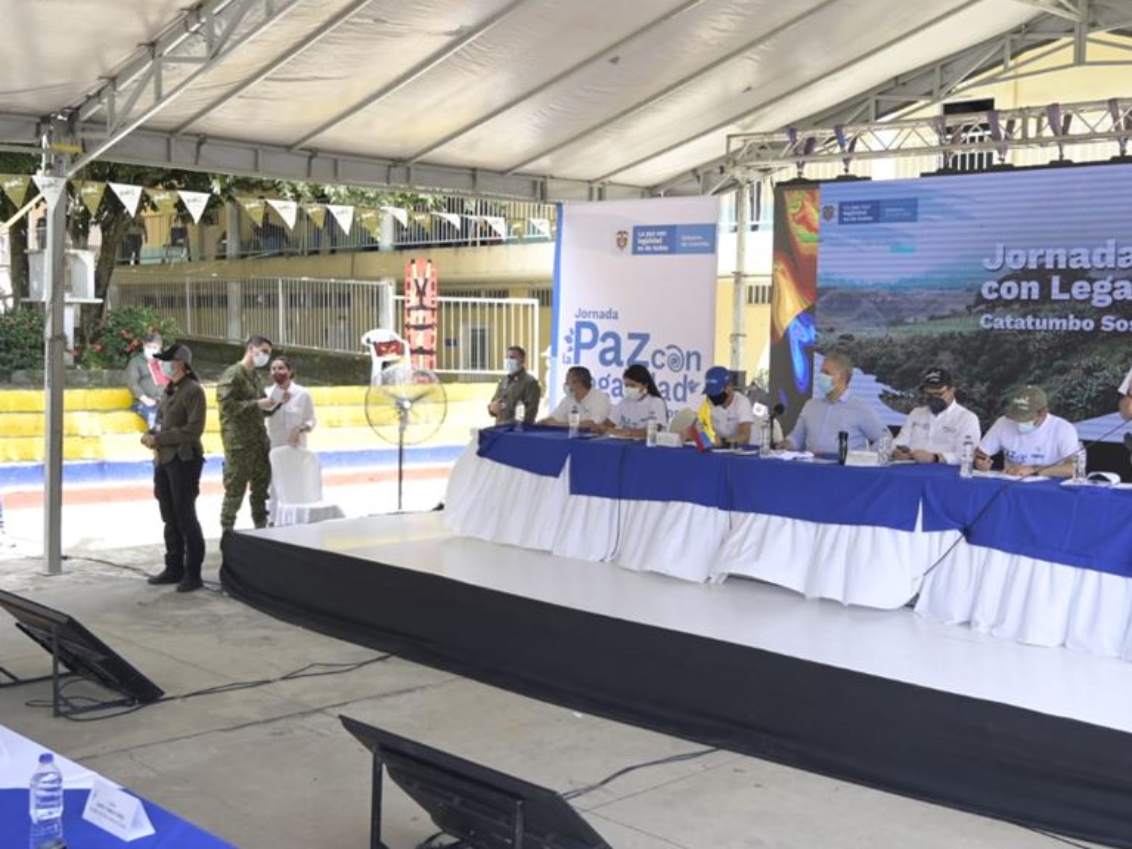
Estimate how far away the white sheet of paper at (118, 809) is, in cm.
253.7
